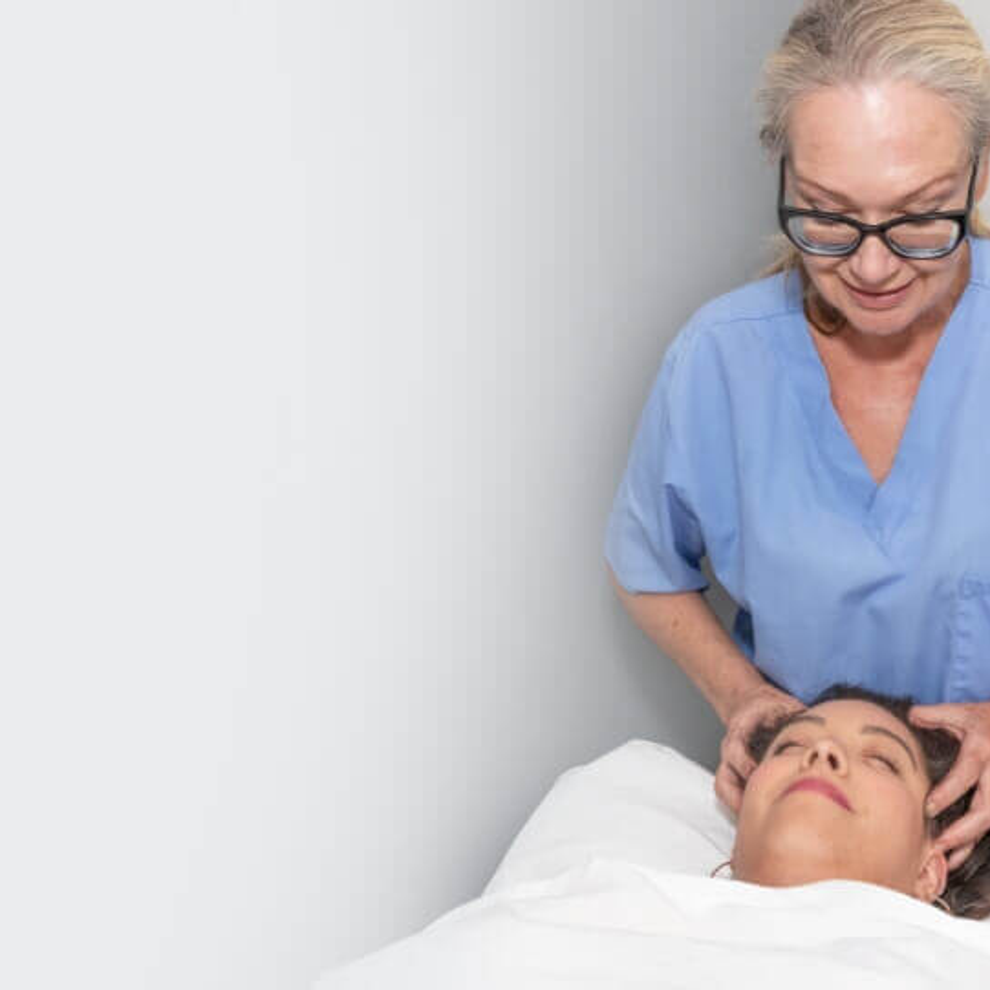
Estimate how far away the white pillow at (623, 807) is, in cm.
177.2
